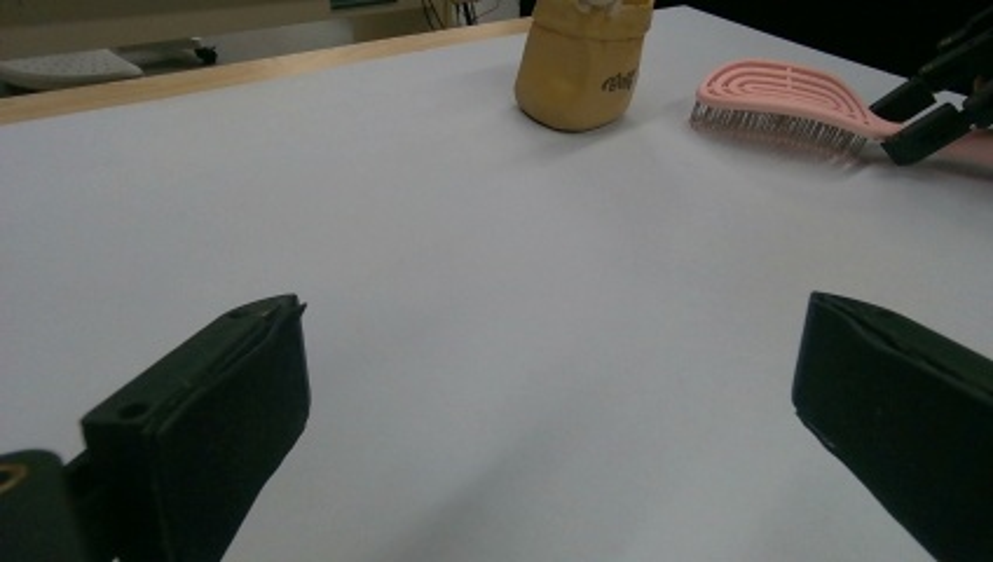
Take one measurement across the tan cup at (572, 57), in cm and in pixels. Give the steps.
Physical span: about 7.5 cm
Edges: (526, 46), (637, 73)
Span in pixels = sqrt((637 - 526)^2 + (73 - 46)^2) = 114 px
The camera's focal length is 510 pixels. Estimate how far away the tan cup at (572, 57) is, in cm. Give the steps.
Depth = focal length * physical span / span in pixels = 510 * 7.5 / 114 = 33.6 cm
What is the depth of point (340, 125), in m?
0.32
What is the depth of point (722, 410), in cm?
18.5
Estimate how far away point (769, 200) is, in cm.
30.0
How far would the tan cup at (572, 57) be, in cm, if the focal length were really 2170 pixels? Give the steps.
Depth = focal length * physical span / span in pixels = 2170 * 7.5 / 114 = 142.8 cm
